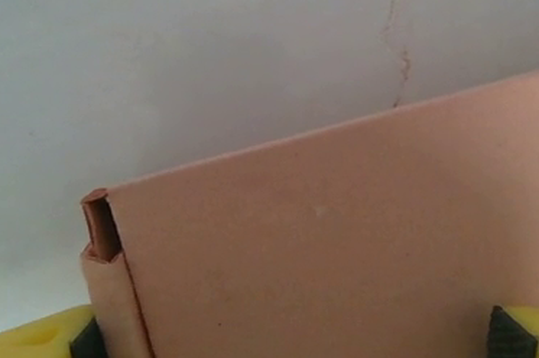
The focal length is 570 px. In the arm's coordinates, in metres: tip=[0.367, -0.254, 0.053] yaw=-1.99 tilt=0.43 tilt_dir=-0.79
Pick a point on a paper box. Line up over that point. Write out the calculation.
Paper box: at (294, 292)
Spot straight below the gripper: (306, 337)
Offset right in the picture ≈ -0.003 m
Offset up in the picture ≈ 0.010 m
Picture right, in the arm's axes = (cos(yaw), sin(yaw)) = (cos(-1.99), sin(-1.99)) = (-0.407, -0.913)
Picture up, in the arm's axes = (-sin(yaw), cos(yaw)) = (0.913, -0.407)
Move = offset right × picture right + offset up × picture up = -0.003 × (-0.407, -0.913) + 0.010 × (0.913, -0.407) = (0.010, -0.001) m
Goal = tip + move = (0.367, -0.254) + (0.010, -0.001) = (0.377, -0.255) m
Length of the move = √(0.010² + (-0.001)²) = 0.010 m
Lined up before moving (within 0.02 m)? 0.010 < 0.02, so yes
